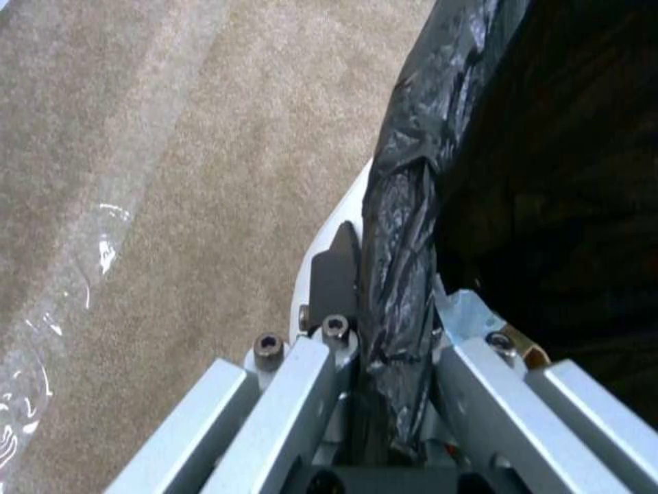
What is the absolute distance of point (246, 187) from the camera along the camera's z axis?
17.15 inches

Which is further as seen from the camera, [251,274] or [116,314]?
[251,274]

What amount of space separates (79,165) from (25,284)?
0.361 ft

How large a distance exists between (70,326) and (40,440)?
7.6cm

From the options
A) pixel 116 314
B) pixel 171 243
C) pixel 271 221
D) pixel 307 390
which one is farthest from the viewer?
pixel 271 221

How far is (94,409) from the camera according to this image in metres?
0.308

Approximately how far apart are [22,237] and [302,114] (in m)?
0.350

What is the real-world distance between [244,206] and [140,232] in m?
0.119

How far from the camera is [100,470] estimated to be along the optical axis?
29.7 centimetres

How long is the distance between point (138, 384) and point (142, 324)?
0.045m

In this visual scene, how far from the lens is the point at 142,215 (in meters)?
0.381

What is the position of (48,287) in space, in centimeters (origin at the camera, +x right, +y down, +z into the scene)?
(-27.8, 3.0, 32.7)

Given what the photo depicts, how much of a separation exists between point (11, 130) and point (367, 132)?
448mm

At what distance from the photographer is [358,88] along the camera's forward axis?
0.568 meters

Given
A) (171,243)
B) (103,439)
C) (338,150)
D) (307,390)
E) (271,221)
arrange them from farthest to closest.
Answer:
(338,150)
(271,221)
(171,243)
(103,439)
(307,390)

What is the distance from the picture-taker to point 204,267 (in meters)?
0.385

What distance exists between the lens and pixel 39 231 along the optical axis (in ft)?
1.115

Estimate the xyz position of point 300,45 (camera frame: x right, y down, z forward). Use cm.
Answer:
(-4.7, -25.1, 55.5)

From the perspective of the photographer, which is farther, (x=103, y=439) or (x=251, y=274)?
(x=251, y=274)

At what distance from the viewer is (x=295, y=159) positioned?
476mm

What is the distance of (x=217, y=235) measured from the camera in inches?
15.85

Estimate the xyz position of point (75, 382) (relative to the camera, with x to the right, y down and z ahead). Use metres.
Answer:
(-0.238, 0.095, 0.311)
